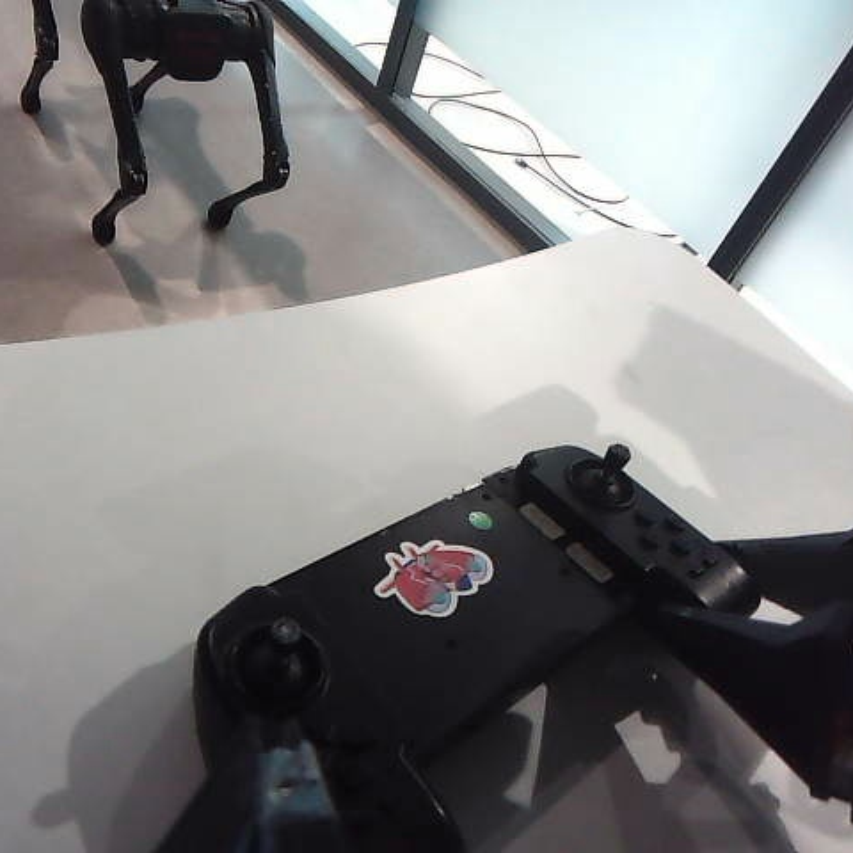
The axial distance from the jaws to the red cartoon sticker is 7.4 in.
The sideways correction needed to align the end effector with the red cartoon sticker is 1.7 in right.
